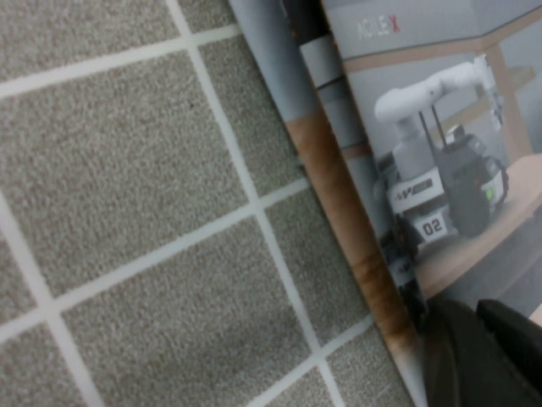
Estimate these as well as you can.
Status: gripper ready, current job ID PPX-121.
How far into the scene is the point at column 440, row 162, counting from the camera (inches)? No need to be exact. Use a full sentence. The z-distance from the camera to the point at column 440, row 162 is 6 in.
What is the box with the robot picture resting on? A grey surface with light lines.
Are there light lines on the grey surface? Yes, there are.
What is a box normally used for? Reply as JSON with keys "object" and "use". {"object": "box", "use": "holding and protecting items"}
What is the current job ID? PPX-121
